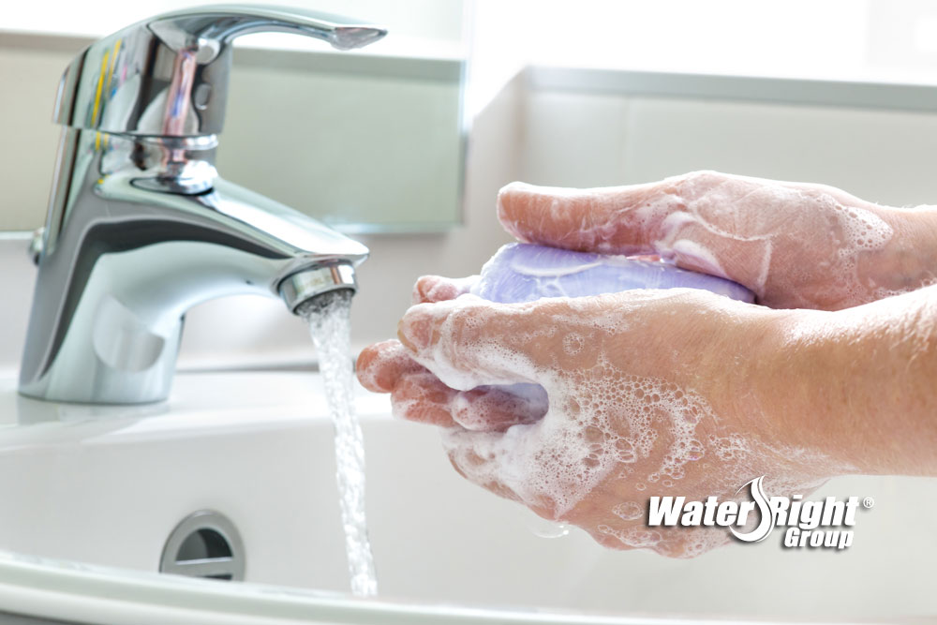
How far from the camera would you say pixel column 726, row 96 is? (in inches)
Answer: Close to 28.6 in.
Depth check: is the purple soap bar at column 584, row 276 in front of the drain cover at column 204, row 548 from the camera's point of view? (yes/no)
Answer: Yes.
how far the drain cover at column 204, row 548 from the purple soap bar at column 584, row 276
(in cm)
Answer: Looks like 19.4 cm.
